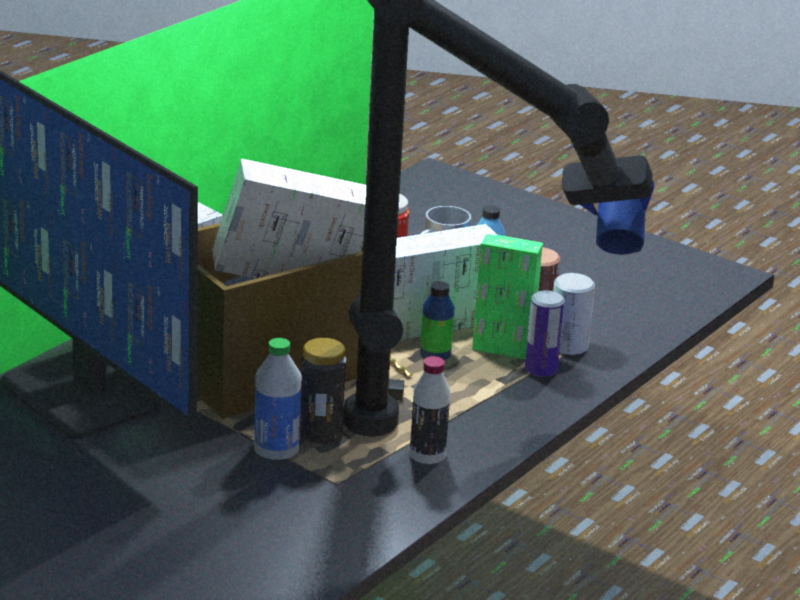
Query: What's the biggest dimension of the jar located at (322,390)?
Result: 0.16 meters.
Query: Planning a pinch grasp on the jar located at (322,390): how wide is it?
Result: 0.06 meters.
Query: How far into the scene is the can located at (575,312), counting from the camera?
Result: 3.19 meters.
